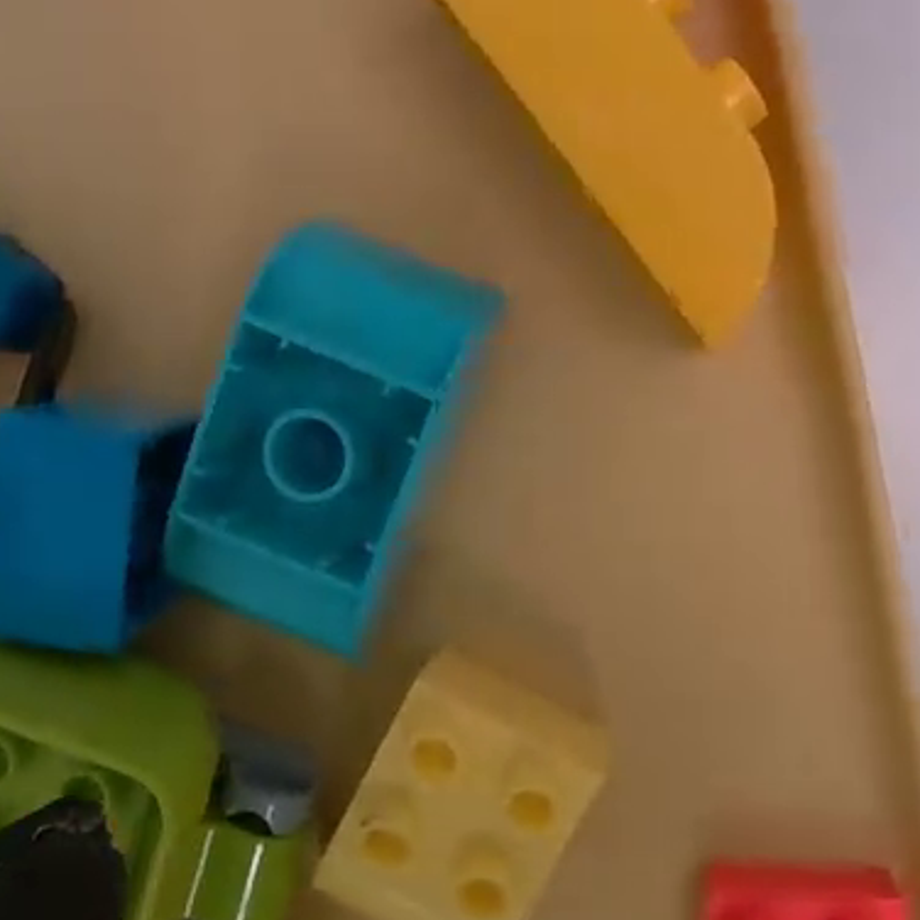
Prompt: In the tool frame, what's the up/down move from the current aim to the blue block @ (72, 524), in m? Format: JSON Use signs: + is up.
Response: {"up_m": 0.014}

Prompt: In the tool frame, what's the up/down move from the current aim to the teal block @ (324, 417), in m? Format: JSON Count up as positive.
Response: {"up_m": 0.025}

Prompt: In the tool frame, what's the up/down move from the current aim to the curved block @ (617, 96), in m? Format: JSON Use signs: + is up.
Response: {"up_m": 0.067}

Prompt: Determine the left-right offset of the teal block @ (324, 417) from the fingertips. Answer in m. Format: JSON Count left as positive.
Response: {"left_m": 0.036}

Prompt: is the pale block @ (463, 813) left of the jaws
Format: JSON
Response: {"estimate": true}

